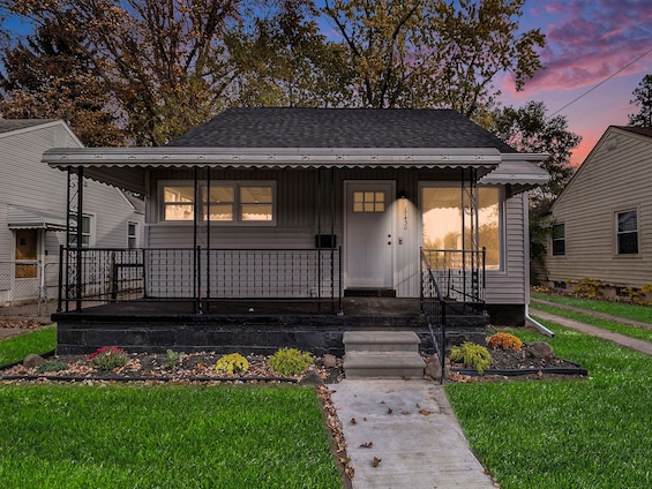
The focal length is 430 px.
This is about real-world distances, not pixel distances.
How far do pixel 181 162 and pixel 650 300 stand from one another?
46.6 ft

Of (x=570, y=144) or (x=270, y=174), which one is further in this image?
(x=570, y=144)

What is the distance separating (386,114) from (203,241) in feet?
16.7

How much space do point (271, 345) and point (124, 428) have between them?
8.42 feet

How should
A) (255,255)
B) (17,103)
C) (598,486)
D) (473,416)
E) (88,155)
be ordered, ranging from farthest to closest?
1. (17,103)
2. (255,255)
3. (88,155)
4. (473,416)
5. (598,486)

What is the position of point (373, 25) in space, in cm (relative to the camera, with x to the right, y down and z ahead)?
(176, -809, 1577)

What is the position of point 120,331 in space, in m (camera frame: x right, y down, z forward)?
(-2.91, 1.23, 6.13)

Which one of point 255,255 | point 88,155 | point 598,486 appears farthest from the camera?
point 255,255

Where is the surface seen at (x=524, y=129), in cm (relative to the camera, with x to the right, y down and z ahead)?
(1224, -708, 2605)

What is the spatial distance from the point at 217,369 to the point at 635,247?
556 inches

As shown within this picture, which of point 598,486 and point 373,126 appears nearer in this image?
point 598,486

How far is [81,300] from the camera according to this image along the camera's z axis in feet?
20.1

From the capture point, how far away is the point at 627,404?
164 inches

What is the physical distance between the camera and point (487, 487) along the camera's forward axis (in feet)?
9.09

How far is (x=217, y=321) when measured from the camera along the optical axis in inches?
239

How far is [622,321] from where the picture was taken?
10.1 metres

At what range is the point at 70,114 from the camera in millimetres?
19666

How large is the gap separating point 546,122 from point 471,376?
83.6ft

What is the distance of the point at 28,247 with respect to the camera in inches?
536

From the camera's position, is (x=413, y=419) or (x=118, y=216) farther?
(x=118, y=216)

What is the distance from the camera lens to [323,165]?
603 centimetres

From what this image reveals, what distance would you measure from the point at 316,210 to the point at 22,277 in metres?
10.5

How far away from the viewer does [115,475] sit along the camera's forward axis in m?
2.86
